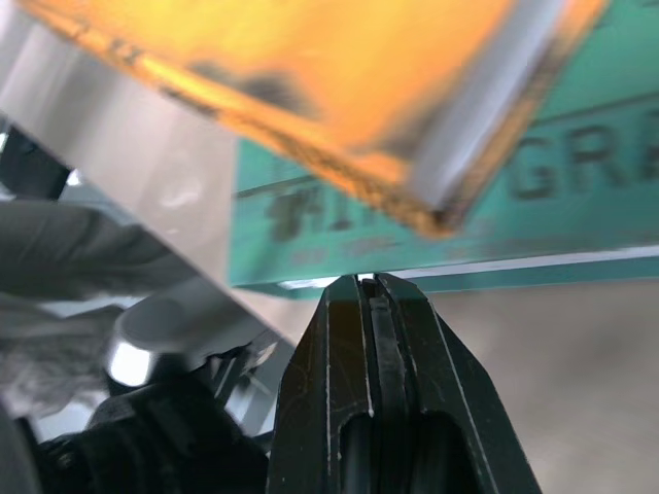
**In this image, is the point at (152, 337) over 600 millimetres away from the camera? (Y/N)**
N.

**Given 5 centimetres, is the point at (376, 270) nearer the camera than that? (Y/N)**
N.

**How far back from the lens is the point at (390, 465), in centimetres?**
6.0 centimetres.

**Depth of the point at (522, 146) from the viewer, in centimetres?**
10.2 centimetres.

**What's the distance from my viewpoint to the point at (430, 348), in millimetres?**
65 millimetres.

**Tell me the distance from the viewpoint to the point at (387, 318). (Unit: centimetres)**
7.4 centimetres.

